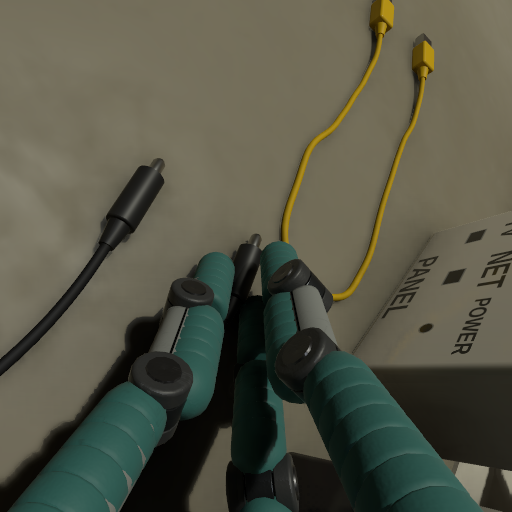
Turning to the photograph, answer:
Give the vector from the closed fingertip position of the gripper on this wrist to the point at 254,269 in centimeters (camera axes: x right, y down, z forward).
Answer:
(0.2, -0.8, 1.5)

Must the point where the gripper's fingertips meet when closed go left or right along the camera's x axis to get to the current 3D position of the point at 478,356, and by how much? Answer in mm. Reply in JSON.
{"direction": "right", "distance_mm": 92}

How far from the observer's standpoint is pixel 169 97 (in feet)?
0.618

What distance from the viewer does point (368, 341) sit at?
22.2cm

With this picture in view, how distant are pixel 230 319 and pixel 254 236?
42 millimetres

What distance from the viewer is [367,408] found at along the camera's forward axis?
7.0 cm

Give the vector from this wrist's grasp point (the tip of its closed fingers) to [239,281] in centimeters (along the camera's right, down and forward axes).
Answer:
(-0.5, -0.4, 0.9)

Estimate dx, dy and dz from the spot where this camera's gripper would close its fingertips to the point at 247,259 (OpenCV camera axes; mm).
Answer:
(-2, -13, 14)

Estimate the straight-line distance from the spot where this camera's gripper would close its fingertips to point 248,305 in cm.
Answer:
0.9

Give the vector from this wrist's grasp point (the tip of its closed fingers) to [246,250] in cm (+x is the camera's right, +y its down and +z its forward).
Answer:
(-0.2, -1.7, 1.6)

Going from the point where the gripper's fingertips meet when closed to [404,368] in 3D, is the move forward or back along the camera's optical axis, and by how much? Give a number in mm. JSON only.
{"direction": "forward", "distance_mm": 19}

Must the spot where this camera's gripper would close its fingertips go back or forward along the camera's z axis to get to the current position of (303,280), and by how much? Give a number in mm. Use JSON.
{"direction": "back", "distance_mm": 39}

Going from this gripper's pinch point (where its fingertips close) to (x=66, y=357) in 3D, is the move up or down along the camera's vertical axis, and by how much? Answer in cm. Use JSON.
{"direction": "down", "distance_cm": 2.0}

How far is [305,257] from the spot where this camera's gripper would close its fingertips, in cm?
6.1

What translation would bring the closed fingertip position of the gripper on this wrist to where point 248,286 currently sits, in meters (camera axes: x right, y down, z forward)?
(-0.001, -0.001, 0.011)

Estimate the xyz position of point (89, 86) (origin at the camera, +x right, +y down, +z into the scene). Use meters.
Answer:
(-0.068, -0.069, 0.166)

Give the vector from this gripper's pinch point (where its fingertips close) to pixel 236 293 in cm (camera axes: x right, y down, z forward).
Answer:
(-0.6, 0.1, 0.6)

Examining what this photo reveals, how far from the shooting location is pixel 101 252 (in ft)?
0.479
